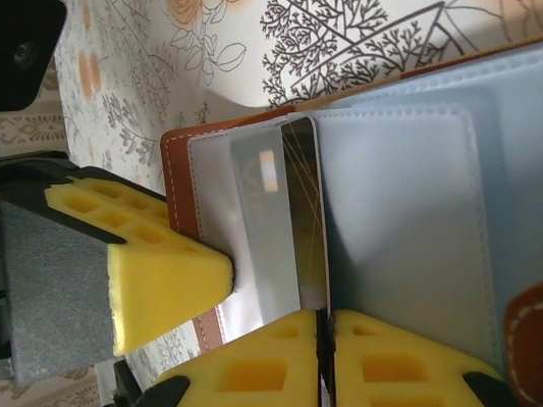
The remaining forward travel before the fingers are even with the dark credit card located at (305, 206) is 1.6 centimeters.
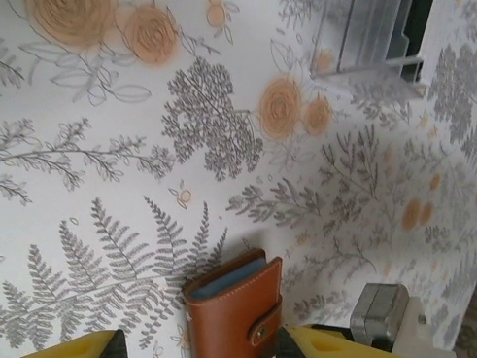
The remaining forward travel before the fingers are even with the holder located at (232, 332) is 12.5 centimeters.
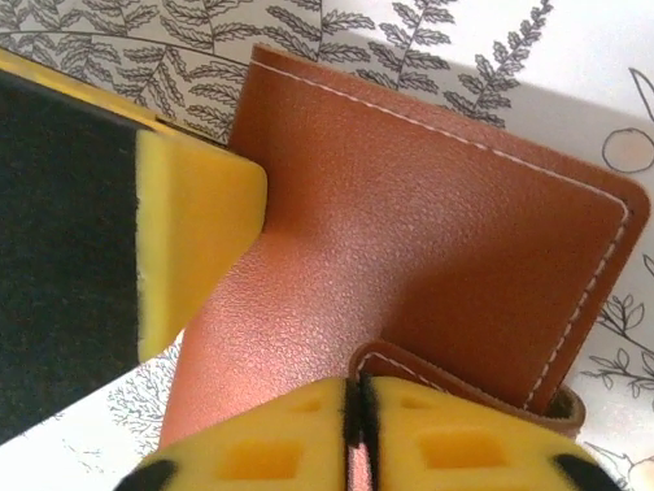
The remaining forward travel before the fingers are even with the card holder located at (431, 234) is 1.1 centimeters.
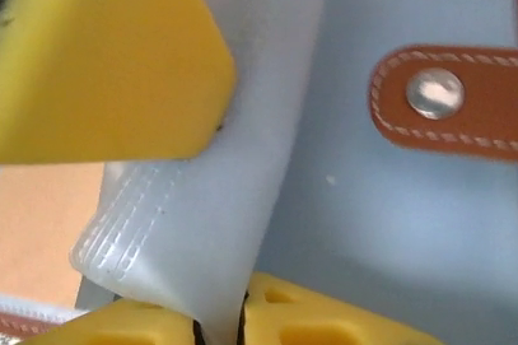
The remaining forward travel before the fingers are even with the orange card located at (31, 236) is 3.2 centimeters.
